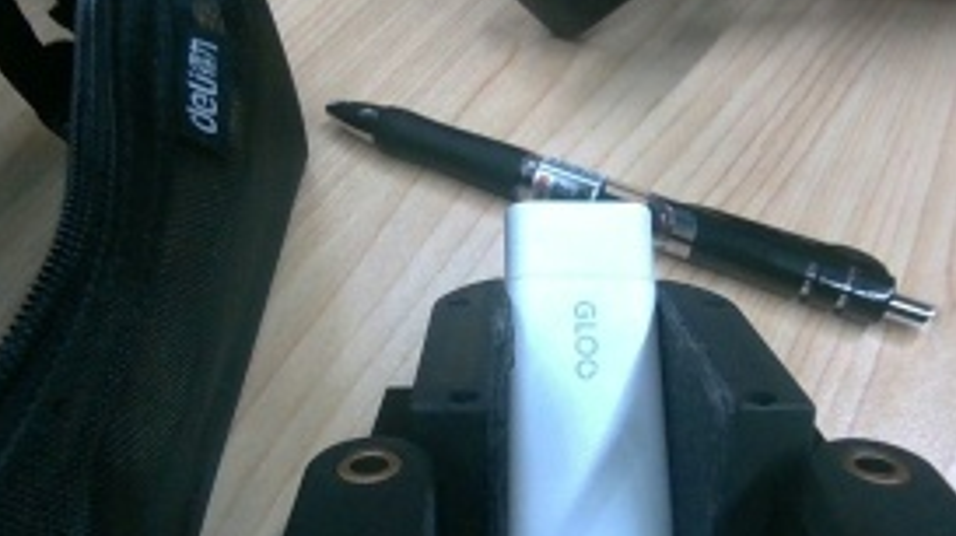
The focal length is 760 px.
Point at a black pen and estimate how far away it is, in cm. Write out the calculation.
Location: (835, 278)
Edge pixels: (336, 102), (934, 313)
Size in pixels = √((934 - 336)² + (313 - 102)²) = 634 px
True size ≈ 14.6 cm
Depth = focal length · true size / size in pixels = 760 · 14.6 / 634 = 17.5 cm
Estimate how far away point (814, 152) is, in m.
0.192
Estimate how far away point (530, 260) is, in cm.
10.6
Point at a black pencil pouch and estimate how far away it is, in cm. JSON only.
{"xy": [36, 141], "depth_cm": 19.6}
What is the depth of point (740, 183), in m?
0.187
